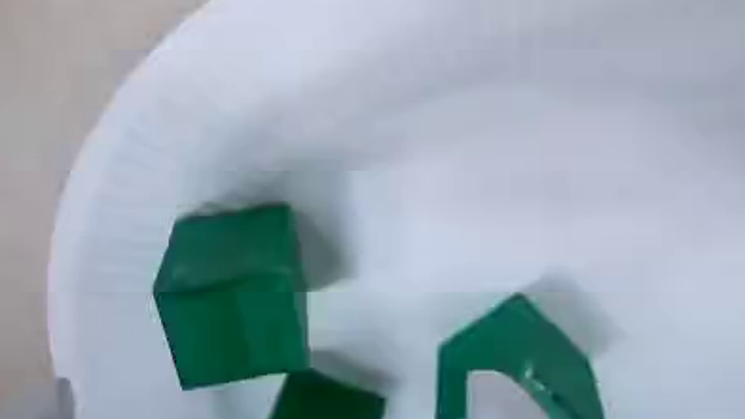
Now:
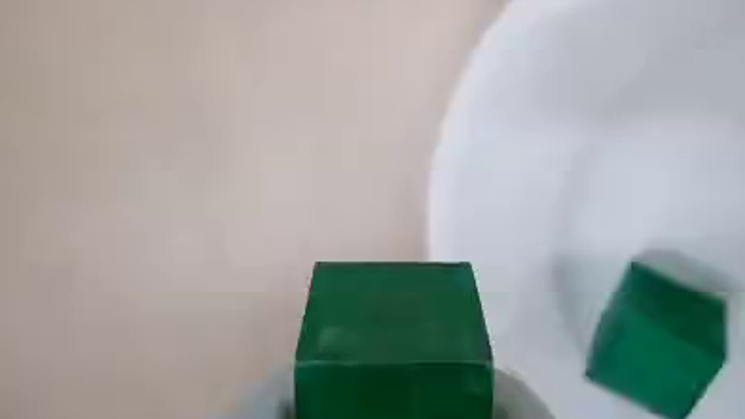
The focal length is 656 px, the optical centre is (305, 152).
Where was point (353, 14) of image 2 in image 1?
[40, 99]
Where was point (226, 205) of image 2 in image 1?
out of view
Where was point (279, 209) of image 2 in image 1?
out of view
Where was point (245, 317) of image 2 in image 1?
out of view
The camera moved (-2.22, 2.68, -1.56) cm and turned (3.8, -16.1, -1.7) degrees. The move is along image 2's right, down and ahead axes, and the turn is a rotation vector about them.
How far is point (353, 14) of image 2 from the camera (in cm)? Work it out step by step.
Same point in image 1: (40, 99)
Lens distortion: small
Corrected for the turn = (40, 99) rotated by (-3.8, 16.1, 1.7) degrees = (239, 140)
Shift in y = 140 - 14 = 126 px
Pixels from centre = 140 - 152 = -12 px
Depth = (focal length · move down - pixels from centre · move ahead) / shift = (656 · 2.68 - (-12) · (-1.56)) / 126 = (1758.08 - 18.72) / 126 = 1739.36 / 126 = 13.8 cm
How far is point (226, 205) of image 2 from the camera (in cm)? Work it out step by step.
Same point in image 1: out of view, so can't triangulate
Estimated depth ≈ 16.8 cm
